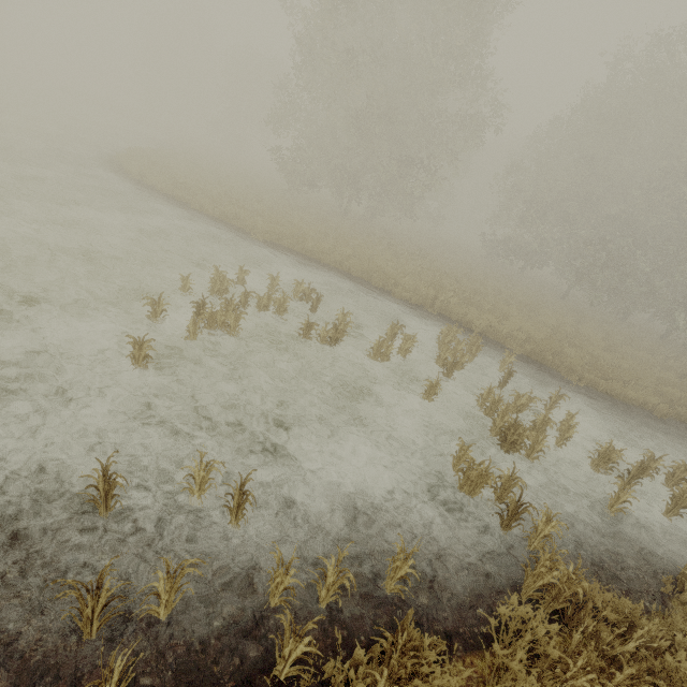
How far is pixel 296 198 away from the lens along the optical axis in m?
25.4

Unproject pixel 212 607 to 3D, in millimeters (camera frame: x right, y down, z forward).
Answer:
(-1200, 2405, 3135)

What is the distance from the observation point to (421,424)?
6961 mm

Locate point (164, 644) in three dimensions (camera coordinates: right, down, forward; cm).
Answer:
(-146, 246, 280)

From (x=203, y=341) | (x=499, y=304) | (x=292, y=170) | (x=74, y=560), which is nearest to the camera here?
(x=74, y=560)

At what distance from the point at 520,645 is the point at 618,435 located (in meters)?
8.31

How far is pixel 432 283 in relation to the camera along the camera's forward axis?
14109mm

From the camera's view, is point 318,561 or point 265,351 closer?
point 318,561

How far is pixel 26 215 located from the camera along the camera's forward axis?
9.71m

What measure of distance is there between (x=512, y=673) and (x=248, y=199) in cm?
2154

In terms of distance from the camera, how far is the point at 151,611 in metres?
2.79

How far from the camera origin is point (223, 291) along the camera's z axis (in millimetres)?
8758

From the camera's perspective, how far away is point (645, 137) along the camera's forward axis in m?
23.5

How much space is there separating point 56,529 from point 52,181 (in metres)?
14.6

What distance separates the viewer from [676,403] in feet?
39.7

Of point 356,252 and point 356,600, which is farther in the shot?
point 356,252

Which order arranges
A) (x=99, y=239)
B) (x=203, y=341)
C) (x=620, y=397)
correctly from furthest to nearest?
(x=620, y=397), (x=99, y=239), (x=203, y=341)

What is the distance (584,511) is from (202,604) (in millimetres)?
6317

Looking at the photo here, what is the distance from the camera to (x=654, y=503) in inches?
277

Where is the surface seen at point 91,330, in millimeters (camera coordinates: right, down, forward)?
(-4637, -247, 6328)

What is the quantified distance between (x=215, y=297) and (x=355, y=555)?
6753 mm

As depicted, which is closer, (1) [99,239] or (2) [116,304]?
(2) [116,304]

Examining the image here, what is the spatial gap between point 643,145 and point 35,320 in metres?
33.5
